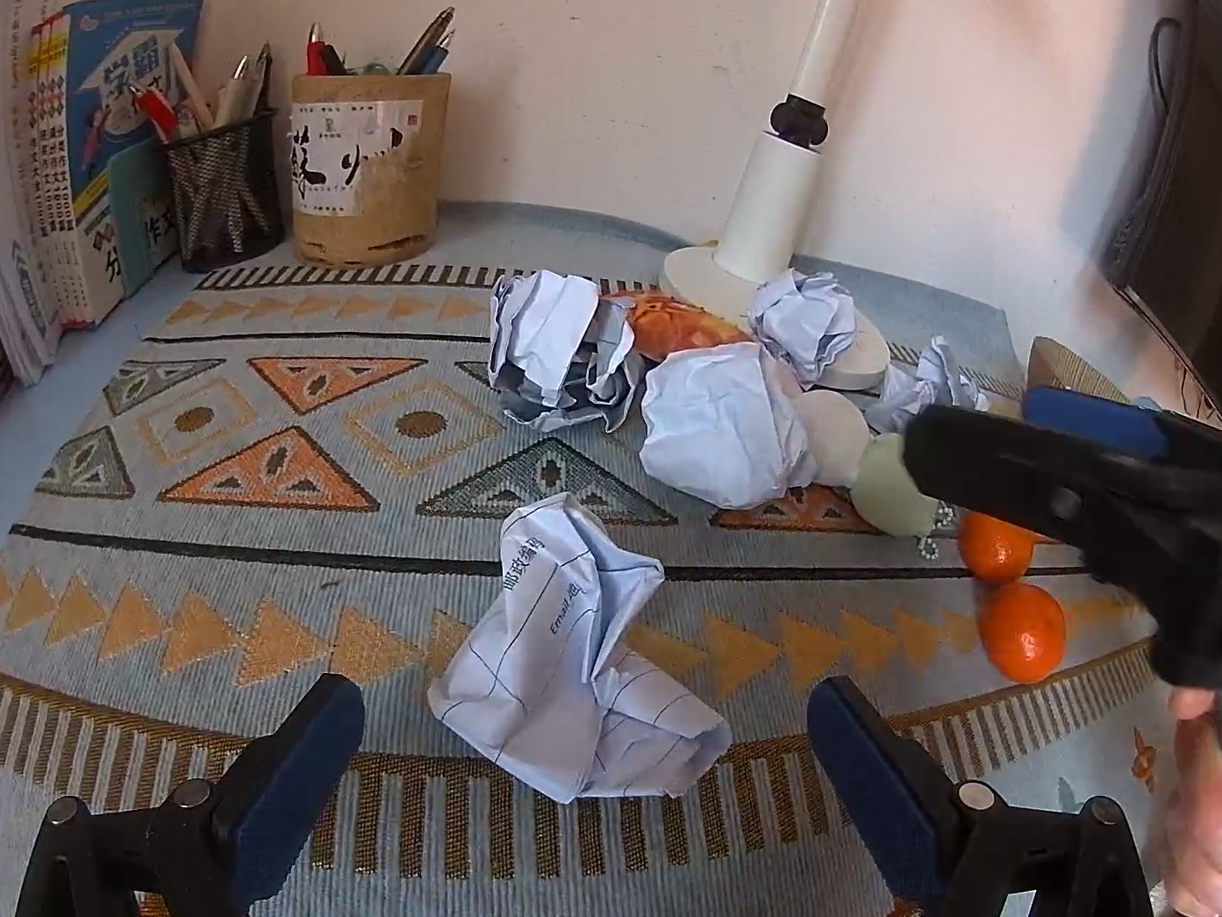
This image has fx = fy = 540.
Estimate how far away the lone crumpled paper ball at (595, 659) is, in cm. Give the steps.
Physical size ≈ 5.6 cm
Endpoints: (510, 774), (663, 570)
Size in pixels = √((663 - 510)² + (774 - 570)²) = 255 px
Distance = focal length · physical size / size in pixels = 540 · 5.6 / 255 = 11.9 cm
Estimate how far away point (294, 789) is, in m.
0.07
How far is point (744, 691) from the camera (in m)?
0.15
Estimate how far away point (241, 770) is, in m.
0.07
